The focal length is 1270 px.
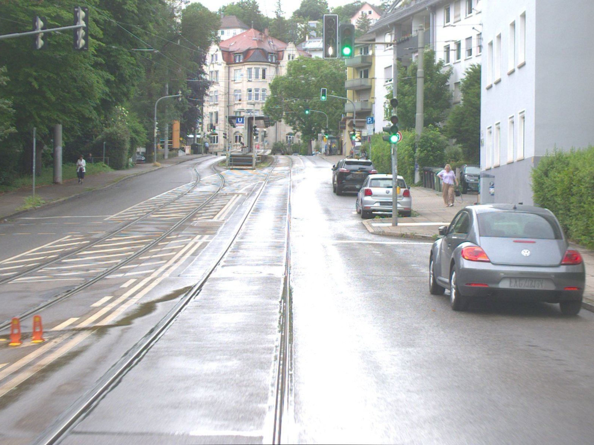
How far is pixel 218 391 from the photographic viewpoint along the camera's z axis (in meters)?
10.1

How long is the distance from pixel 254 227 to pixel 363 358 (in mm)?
24268

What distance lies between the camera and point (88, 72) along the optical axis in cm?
5521

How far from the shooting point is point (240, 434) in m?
8.27

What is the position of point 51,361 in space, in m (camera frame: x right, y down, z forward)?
(-2.32, 1.30, 12.01)

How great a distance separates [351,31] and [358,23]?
1.04 feet

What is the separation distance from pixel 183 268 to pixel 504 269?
9012 millimetres

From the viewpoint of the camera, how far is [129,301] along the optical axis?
18303 mm

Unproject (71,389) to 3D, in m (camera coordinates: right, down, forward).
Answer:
(-1.79, 1.32, 10.11)

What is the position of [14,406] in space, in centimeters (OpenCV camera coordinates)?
(-208, 134, 933)

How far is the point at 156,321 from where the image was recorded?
618 inches

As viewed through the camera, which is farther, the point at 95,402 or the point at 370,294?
the point at 370,294

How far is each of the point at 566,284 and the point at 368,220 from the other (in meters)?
23.1

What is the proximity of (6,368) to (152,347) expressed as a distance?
204cm

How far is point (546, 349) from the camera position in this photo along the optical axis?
534 inches

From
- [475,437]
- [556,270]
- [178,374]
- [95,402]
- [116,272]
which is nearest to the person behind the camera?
[475,437]

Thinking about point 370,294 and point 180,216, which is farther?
point 180,216

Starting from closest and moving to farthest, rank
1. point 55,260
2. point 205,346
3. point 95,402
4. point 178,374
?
point 95,402, point 178,374, point 205,346, point 55,260

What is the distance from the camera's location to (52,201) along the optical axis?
50047 millimetres

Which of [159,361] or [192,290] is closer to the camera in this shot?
[159,361]

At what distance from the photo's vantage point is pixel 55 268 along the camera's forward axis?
952 inches

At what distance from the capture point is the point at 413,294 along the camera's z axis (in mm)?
19679

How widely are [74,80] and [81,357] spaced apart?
48.0m
